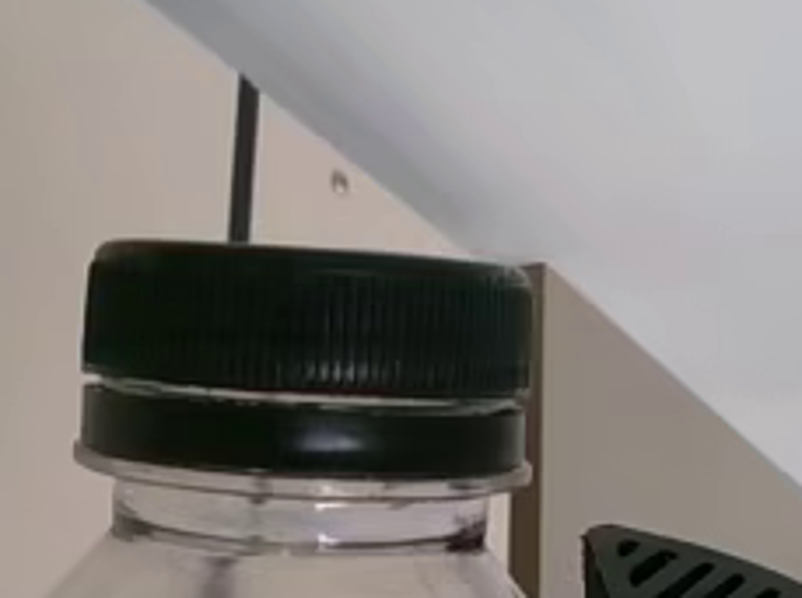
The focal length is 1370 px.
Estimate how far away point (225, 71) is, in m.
0.67
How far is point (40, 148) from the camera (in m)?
0.57
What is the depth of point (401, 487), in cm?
10.4
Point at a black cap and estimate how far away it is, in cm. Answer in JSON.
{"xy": [281, 361], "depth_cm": 10.1}
